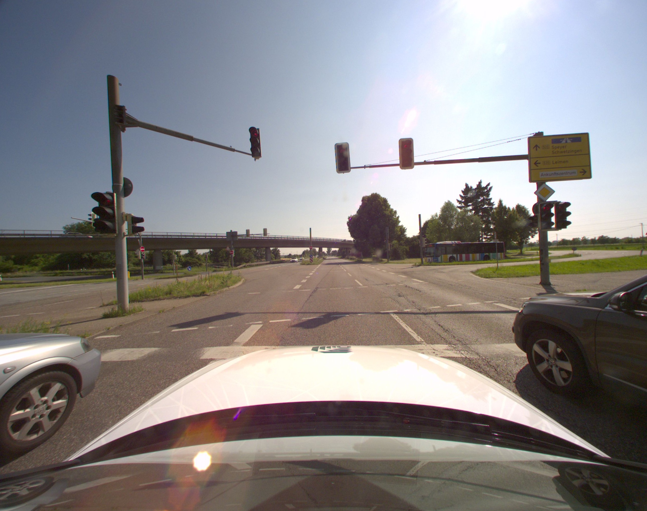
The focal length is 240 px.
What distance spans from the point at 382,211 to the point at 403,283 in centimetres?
3967

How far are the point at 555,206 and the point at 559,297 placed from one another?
1076cm

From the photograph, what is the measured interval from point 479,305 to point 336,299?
4302mm

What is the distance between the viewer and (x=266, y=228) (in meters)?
41.9

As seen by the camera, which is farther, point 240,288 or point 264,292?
point 240,288

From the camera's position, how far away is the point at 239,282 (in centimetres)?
1424

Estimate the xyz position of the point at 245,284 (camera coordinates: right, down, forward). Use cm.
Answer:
(-462, 170, 1361)

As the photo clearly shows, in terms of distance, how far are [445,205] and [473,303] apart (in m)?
45.3

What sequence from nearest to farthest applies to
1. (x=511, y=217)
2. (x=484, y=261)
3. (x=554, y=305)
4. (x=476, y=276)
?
(x=554, y=305), (x=476, y=276), (x=484, y=261), (x=511, y=217)

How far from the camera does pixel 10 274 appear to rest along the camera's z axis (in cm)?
5885

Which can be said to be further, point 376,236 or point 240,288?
point 376,236

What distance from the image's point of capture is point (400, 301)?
7.96 metres

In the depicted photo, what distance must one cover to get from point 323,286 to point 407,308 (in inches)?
226

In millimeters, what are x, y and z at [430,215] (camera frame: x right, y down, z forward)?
(20719, -7699, 48680)

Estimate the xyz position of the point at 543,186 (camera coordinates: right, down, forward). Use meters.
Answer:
(9.56, -2.96, 10.76)

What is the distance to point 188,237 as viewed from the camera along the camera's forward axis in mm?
51161

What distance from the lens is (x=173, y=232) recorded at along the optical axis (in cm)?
4817

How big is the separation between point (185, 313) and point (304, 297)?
380 cm

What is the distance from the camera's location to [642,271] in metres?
2.01

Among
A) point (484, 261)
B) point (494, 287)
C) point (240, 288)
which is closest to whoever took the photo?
point (494, 287)

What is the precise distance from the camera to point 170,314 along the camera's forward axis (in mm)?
6706

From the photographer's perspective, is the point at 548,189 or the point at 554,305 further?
the point at 548,189

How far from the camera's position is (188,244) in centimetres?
5334
